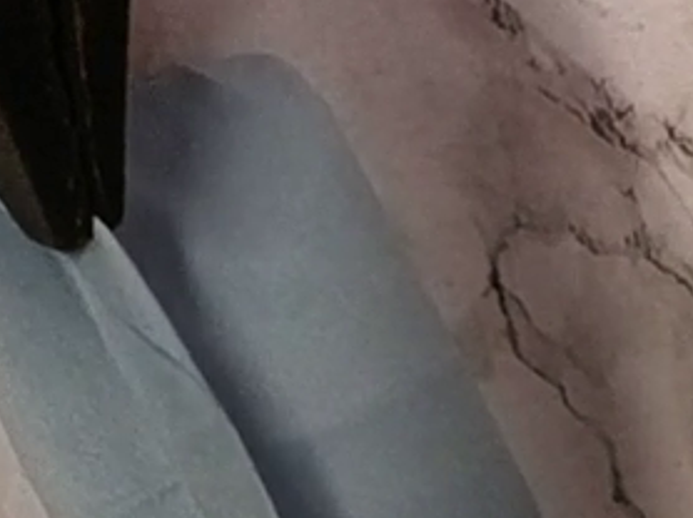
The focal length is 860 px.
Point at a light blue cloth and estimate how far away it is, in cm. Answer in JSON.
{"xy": [255, 230], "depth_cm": 14.1}
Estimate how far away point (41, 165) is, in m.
0.093
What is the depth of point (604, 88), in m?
0.170
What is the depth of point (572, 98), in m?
0.167
